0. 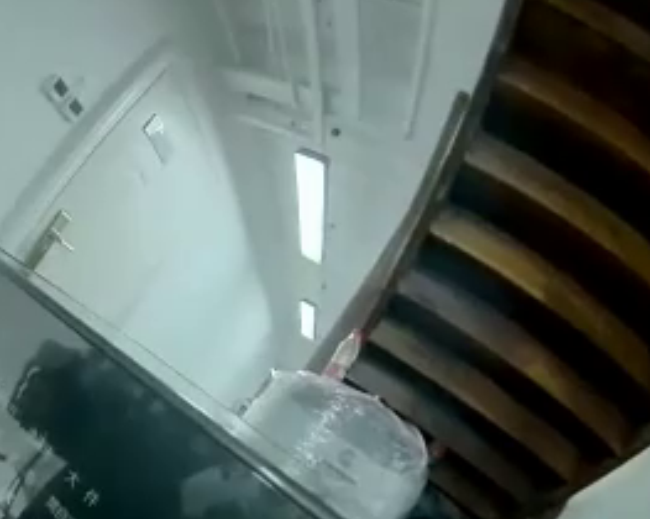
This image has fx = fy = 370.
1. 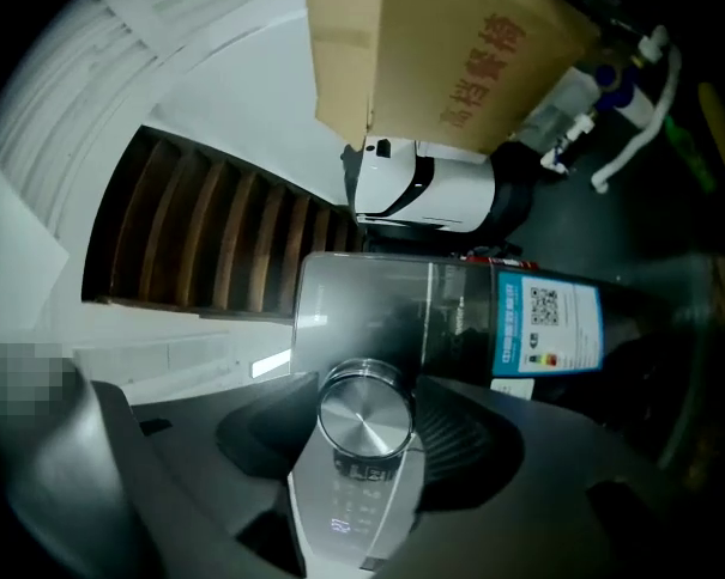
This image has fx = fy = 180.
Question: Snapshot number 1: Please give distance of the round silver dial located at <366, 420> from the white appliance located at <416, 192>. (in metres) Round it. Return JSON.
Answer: {"answer_m": 1.0}

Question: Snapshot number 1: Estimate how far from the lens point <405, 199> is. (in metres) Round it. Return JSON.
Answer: {"answer_m": 0.9}

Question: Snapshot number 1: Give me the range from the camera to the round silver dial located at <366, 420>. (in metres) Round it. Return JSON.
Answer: {"answer_m": 0.1}

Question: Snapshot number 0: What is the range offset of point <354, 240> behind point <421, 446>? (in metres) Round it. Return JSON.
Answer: {"answer_m": 2.3}

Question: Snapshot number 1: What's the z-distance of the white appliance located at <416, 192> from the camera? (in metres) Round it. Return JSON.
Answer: {"answer_m": 0.9}

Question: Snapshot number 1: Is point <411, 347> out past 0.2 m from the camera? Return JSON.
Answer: {"answer": false}

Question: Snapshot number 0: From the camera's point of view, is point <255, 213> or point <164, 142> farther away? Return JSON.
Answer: {"answer": "point <255, 213>"}

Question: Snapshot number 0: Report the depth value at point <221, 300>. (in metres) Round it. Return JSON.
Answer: {"answer_m": 3.3}

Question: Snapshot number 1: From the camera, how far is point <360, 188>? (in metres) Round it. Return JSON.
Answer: {"answer_m": 0.9}

